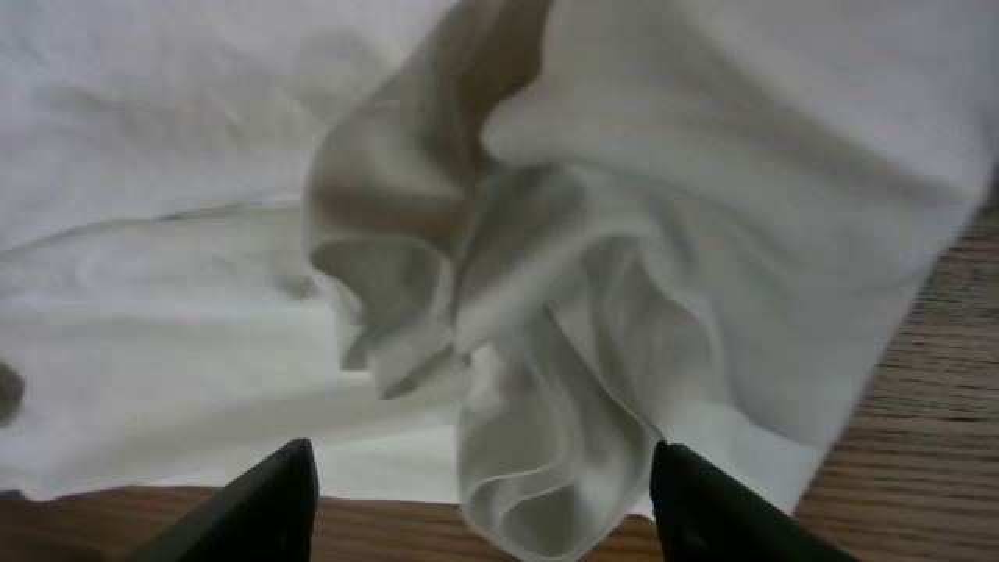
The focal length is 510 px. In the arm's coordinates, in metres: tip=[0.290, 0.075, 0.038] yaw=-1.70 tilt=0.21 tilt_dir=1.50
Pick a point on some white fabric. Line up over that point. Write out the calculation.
White fabric: at (647, 189)
Going straight down, the gripper lands at: (528, 345)
Gap right in the image: about 0.025 m
Gap up in the image: about 0.042 m
Image right, in the arm's axes = (cos(yaw), sin(yaw)) = (cos(-1.70), sin(-1.70)) = (-0.129, -0.992)
Image up, in the arm's axes = (-sin(yaw), cos(yaw)) = (0.992, -0.129)
Move = gap right * image right + gap up * image up = 0.025 * (-0.129, -0.992) + 0.042 * (0.992, -0.129) = (0.038, -0.030) m
Goal = tip + move = (0.290, 0.075) + (0.038, -0.030) = (0.328, 0.045) m
Length of the move = sqrt(0.038^2 + (-0.030)^2) = 0.048 m
Lined up before moving (within 0.02 m)? 0.048 >= 0.02, so no
